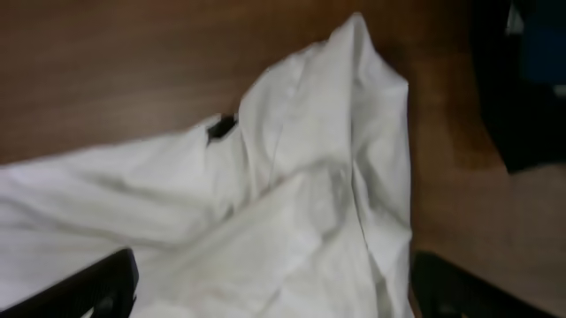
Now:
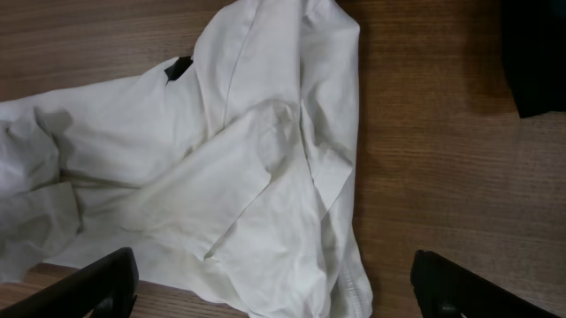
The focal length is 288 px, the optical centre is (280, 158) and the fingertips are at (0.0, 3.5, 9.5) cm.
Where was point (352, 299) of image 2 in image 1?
out of view
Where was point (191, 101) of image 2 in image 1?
[234, 160]
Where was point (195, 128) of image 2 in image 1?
[237, 187]
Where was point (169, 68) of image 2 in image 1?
[211, 128]
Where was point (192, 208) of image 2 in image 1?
[232, 272]
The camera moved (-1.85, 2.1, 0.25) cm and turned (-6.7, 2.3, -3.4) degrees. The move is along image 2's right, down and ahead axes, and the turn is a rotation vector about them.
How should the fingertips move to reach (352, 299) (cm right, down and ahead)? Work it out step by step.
In image 1: out of view, so can't triangulate
Estimated depth ≈ 23.9 cm
Right of the camera = (x - centre x) · depth / focal length = (352 - 280) · 23.9 / 288 = 6.0 cm
Down from the camera = (y - centre y) · depth / focal length = (299 - 158) · 23.9 / 288 = 11.7 cm
From the fingertips = (right, down, depth) - fingertips = (6.0, 11.7, 23.9) - (0.0, 3.5, 9.5) = (6.0, 8.2, 14.4) cm
Between the fingers? no
